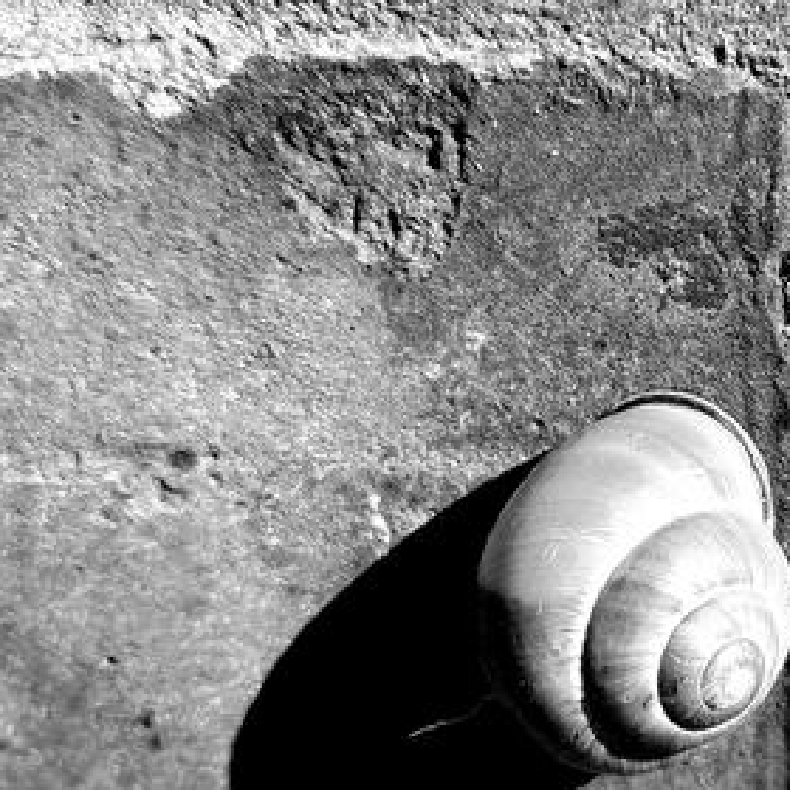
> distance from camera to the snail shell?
12.6 cm
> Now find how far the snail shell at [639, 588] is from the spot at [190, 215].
3.5 cm
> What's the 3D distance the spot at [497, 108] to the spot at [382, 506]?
2.5 cm
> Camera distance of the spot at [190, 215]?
12.3 cm
